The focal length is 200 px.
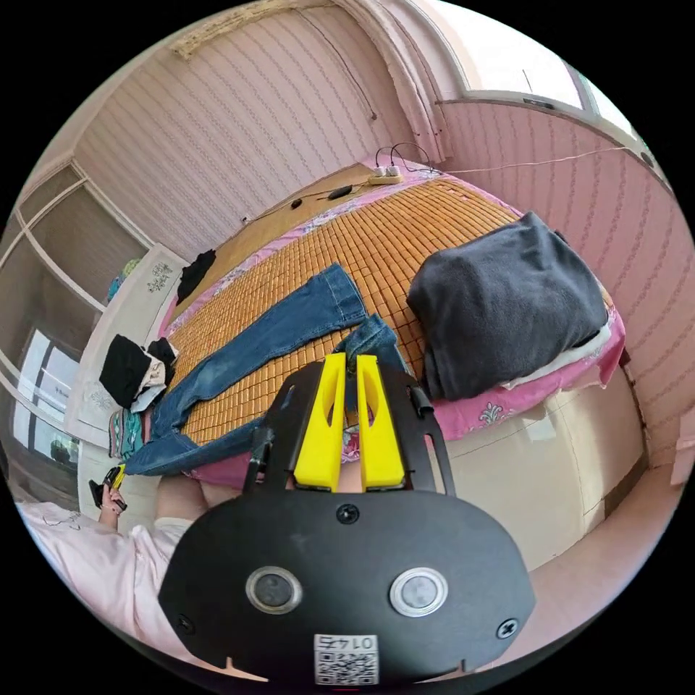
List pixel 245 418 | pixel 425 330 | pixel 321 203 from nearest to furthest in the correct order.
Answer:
pixel 425 330, pixel 245 418, pixel 321 203

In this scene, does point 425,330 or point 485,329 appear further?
point 425,330

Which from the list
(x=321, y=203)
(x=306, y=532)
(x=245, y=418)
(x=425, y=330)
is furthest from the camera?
(x=321, y=203)

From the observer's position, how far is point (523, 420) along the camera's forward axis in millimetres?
587

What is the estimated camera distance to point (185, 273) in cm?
141.0

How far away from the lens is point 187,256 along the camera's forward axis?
5.136 feet

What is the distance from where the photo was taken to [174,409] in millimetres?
593

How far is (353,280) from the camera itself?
517 millimetres

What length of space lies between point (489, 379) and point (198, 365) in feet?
2.77

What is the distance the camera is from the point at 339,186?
991mm

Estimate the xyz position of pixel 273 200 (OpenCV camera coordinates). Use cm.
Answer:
(-65.8, -134.0, 139.5)

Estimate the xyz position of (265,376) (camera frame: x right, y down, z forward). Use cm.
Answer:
(-21.1, 5.3, 48.5)

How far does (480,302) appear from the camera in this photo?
0.779ft

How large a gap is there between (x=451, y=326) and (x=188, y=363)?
980 millimetres

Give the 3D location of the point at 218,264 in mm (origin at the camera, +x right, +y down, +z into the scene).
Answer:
(-967, -675, 1244)

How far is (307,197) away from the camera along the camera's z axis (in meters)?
1.12

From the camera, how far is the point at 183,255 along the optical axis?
1.54m

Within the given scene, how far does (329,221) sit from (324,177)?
40.27 inches

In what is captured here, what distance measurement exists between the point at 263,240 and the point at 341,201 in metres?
0.50

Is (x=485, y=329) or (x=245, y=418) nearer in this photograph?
(x=485, y=329)

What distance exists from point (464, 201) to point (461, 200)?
12mm

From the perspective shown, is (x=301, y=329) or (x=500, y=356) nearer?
(x=500, y=356)

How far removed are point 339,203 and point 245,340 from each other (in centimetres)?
79.6
